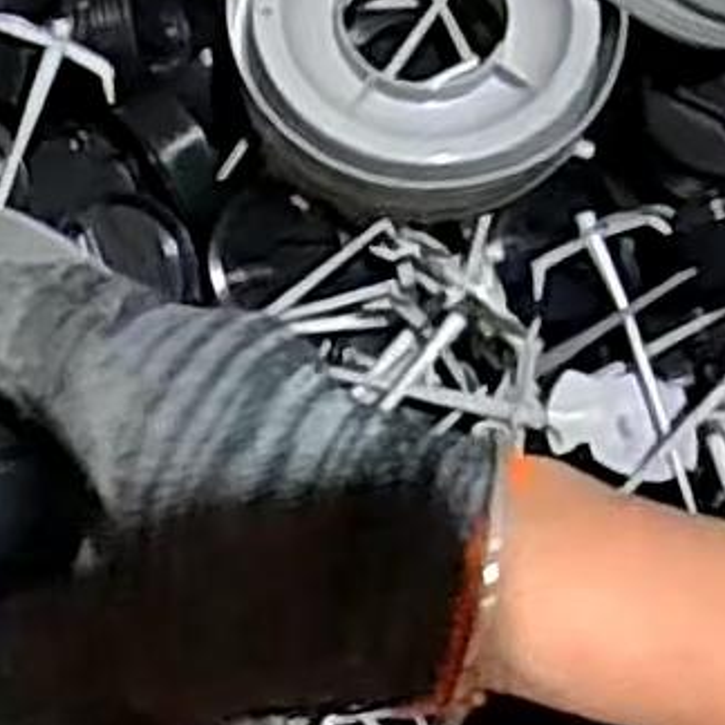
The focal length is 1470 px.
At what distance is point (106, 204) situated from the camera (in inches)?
25.40

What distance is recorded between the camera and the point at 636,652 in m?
0.293

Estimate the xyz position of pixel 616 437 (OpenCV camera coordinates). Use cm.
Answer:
(10.5, 3.1, 61.5)

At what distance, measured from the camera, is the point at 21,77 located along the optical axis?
64.1cm

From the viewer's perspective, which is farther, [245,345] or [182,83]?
[182,83]

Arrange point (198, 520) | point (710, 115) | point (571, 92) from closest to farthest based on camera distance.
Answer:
1. point (198, 520)
2. point (571, 92)
3. point (710, 115)

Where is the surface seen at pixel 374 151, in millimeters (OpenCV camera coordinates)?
(5, -88, 612)

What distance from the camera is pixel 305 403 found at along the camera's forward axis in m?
0.303

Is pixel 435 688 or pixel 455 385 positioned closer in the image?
pixel 435 688

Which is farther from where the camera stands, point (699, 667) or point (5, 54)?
point (5, 54)

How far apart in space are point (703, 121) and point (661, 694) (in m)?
0.433

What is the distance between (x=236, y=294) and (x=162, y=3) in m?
0.155

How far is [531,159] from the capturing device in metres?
0.632

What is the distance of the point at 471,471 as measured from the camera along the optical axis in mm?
305

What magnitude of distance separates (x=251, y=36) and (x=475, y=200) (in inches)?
4.74

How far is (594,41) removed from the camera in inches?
23.95

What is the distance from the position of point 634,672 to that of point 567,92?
0.365 metres

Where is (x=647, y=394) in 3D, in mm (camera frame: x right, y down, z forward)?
(119, 13, 620)

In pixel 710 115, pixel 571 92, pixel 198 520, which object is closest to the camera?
pixel 198 520

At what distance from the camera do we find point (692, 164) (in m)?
0.661

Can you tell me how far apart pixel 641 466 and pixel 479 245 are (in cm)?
12.0

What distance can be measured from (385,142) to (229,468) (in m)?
0.343

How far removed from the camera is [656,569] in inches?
11.61
